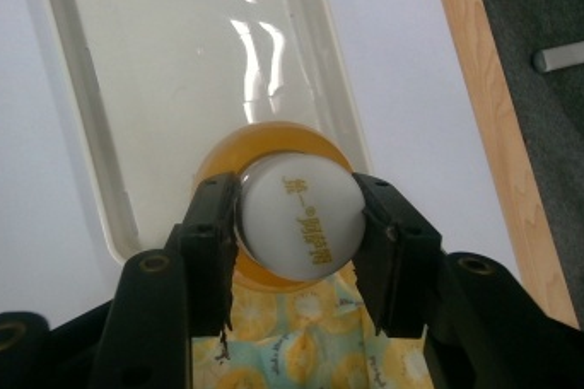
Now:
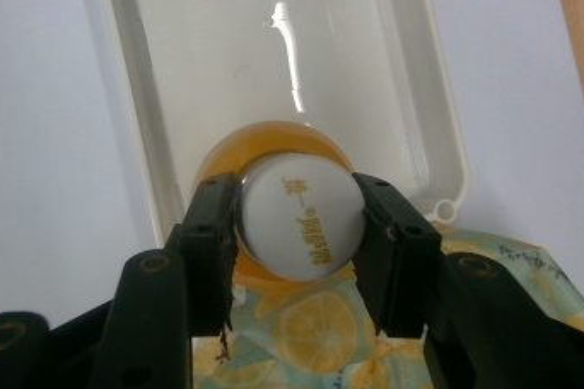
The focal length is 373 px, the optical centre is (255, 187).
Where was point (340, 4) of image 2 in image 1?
[265, 32]
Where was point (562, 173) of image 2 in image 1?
[458, 170]
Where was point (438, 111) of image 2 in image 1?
[348, 122]
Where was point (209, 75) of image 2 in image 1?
[151, 96]
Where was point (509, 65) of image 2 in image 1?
[411, 81]
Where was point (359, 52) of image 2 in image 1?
[282, 72]
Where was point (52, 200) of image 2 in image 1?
[10, 211]
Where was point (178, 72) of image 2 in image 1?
[123, 94]
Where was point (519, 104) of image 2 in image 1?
[421, 114]
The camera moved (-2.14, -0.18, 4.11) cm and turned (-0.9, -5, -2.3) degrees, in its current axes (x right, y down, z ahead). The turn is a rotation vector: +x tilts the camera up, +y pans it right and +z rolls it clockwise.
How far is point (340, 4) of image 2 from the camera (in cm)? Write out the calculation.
Match in image 1: (265, 32)
Lens distortion: small
With the camera's turn undone = (265, 32) rotated by (0.9, 5, 2.3) degrees = (304, 25)
Parallax in x = 304 − 340 = -36 px
Pixels from centre = 304 − 255 = 49 px
Depth = (focal length × move right − pixels from centre × move ahead) ÷ parallax = (373 × (-2.14) − 49 × 4.11) ÷ (-36) = (-798.22 − 201.39) ÷ (-36) = -999.61 ÷ (-36) = 27.8 cm
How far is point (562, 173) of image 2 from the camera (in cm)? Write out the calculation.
Match in image 1: (458, 170)
Lens distortion: small
With the camera's turn undone = (458, 170) rotated by (0.9, 5, 2.3) degrees = (503, 172)
Parallax in x = 503 − 562 = -59 px
Pixels from centre = 503 − 255 = 248 px
Depth = (focal length × move right − pixels from centre × move ahead) ÷ parallax = (373 × (-2.14) − 248 × 4.11) ÷ (-59) = (-798.22 − 1019.28) ÷ (-59) = -1817.5 ÷ (-59) = 30.8 cm
